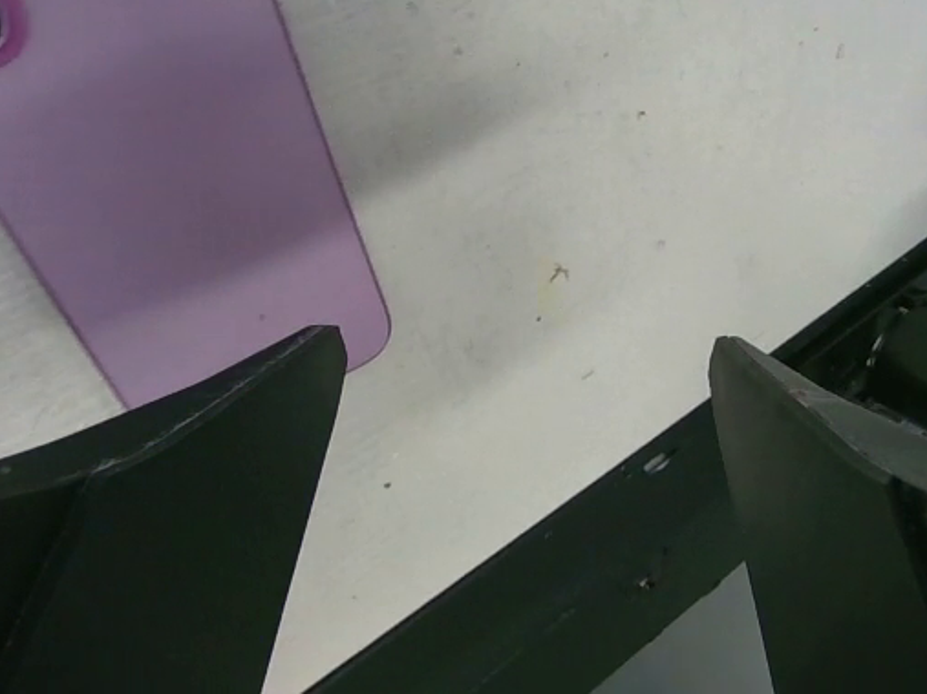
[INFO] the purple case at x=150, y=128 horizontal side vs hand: left
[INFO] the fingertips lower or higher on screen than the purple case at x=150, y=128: lower
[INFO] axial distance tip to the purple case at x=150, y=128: 1.8 in
